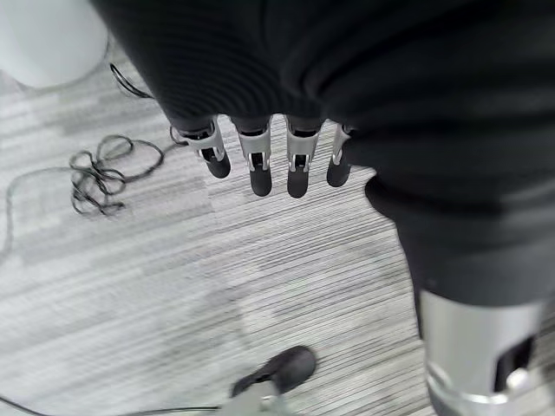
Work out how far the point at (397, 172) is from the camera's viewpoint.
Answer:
60 mm
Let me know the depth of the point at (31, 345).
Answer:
523 mm
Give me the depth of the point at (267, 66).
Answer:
61 mm
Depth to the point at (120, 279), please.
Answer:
564 mm
